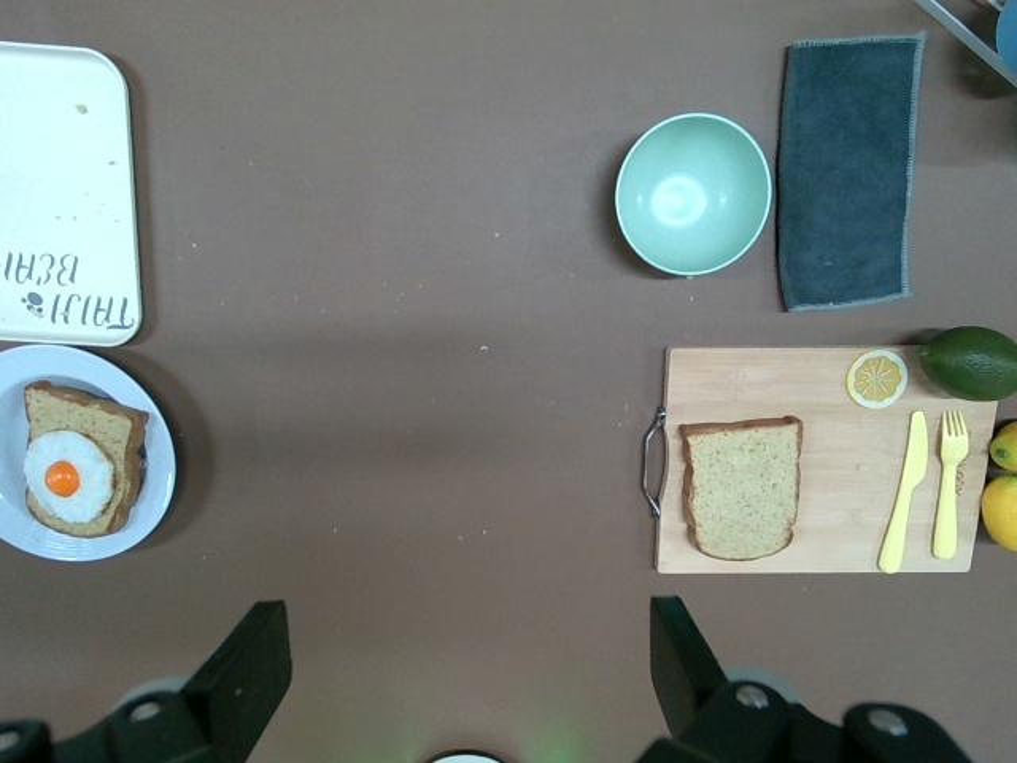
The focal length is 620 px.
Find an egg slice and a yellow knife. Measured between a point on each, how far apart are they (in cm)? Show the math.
Egg slice: pixel (69, 472), depth ≈ 57.0 cm
Yellow knife: pixel (916, 457), depth ≈ 60.7 cm
Offset across the image ≈ 81.7 cm
Depth offset = 60.7 − 57.0 = 3.7 cm
Straight-line distance = √(offset across the image² + depth offset²) = √(81.7² + 3.7²) = 81.8 cm
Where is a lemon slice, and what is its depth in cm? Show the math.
Position in the image: (877, 374)
Edges: (847, 379), (908, 379)
Size in pixels = 908 − 847 = 61 px
Physical size ≈ 5.8 cm
Depth = focal length × physical size ÷ size in pixels = 620 × 5.8 ÷ 61 = 59.0 cm
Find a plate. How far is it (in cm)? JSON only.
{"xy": [26, 364], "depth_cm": 58.5}
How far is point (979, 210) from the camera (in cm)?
57.1
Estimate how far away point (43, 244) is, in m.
0.583
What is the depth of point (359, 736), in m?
0.691
